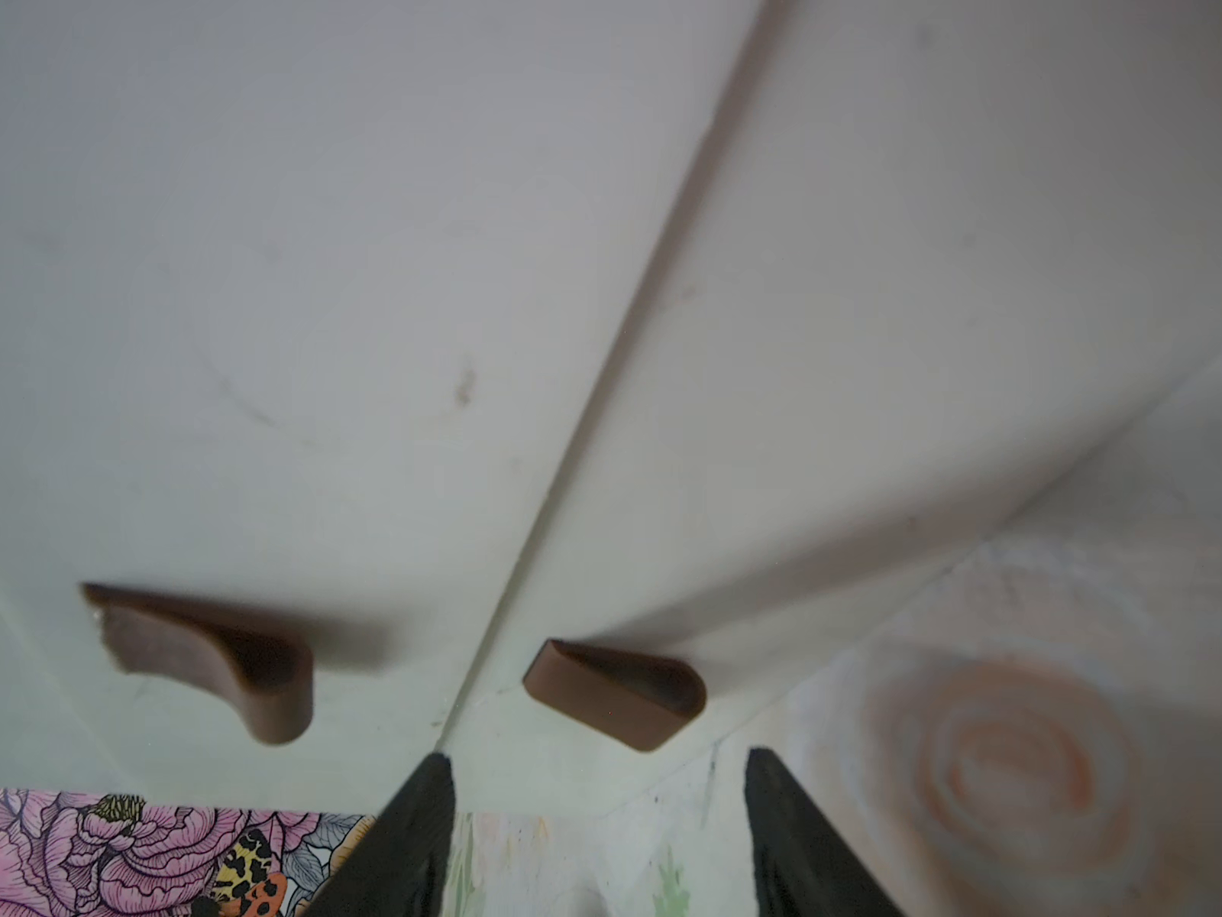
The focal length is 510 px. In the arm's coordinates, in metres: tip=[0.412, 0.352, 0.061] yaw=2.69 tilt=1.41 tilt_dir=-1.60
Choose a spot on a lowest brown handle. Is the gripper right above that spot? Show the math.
Lowest brown handle: at (615, 701)
Going straight down, the gripper lands at: (599, 771)
Offset right in the image ≈ -0.003 m
Offset up in the image ≈ 0.013 m
Image right, in the arm's axes = (cos(yaw), sin(yaw)) = (cos(2.69), sin(2.69)) = (-0.900, 0.436)
Image up, in the arm's axes = (-sin(yaw), cos(yaw)) = (-0.436, -0.900)
Move = offset right × image right + offset up × image up = -0.003 × (-0.900, 0.436) + 0.013 × (-0.436, -0.900) = (-0.003, -0.013) m
Goal = tip + move = (0.412, 0.352) + (-0.003, -0.013) = (0.409, 0.339) m
Distance to move = √((-0.003)² + (-0.013)²) = 0.013 m
Lined up (within 0.02 m)? 0.013 < 0.02, so yes
